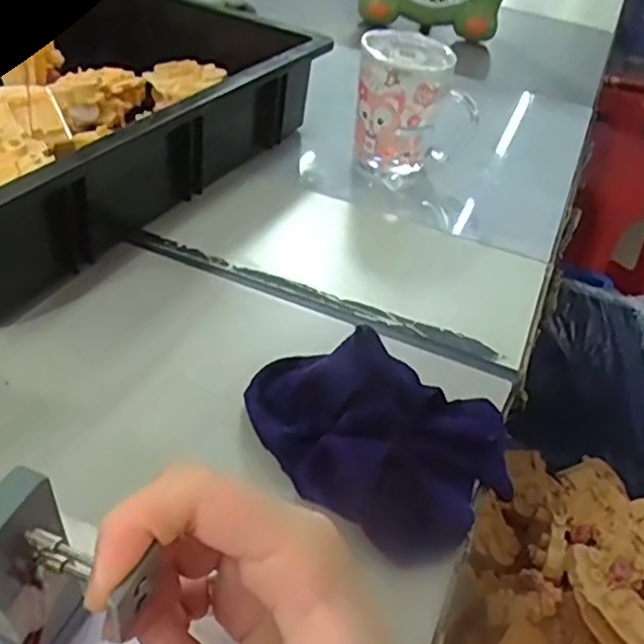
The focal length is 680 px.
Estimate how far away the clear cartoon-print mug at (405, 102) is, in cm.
66.6
